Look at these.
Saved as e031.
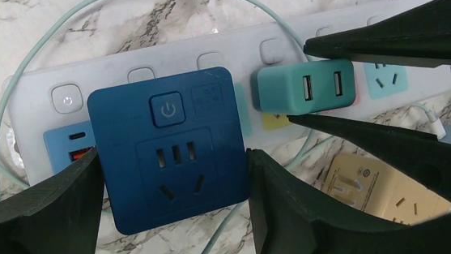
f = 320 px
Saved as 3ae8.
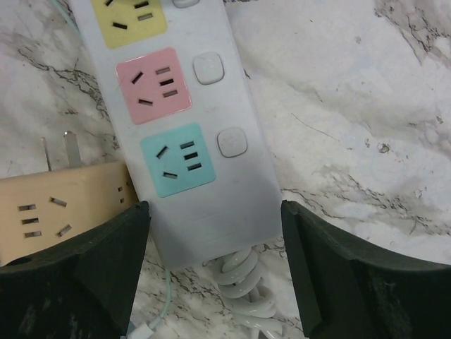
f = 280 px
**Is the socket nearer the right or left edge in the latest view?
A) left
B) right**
A) left

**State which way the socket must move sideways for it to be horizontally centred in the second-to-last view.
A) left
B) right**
A) left

